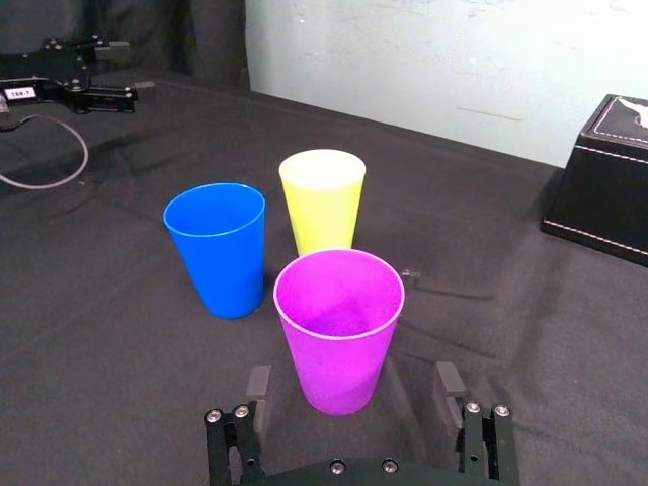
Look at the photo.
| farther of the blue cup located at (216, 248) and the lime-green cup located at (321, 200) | lime-green cup |
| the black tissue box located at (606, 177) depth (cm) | 31.5 |
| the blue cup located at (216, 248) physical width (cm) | 5.4 |
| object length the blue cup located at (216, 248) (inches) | 3.7 |
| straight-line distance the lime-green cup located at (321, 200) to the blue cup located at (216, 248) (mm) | 80 |
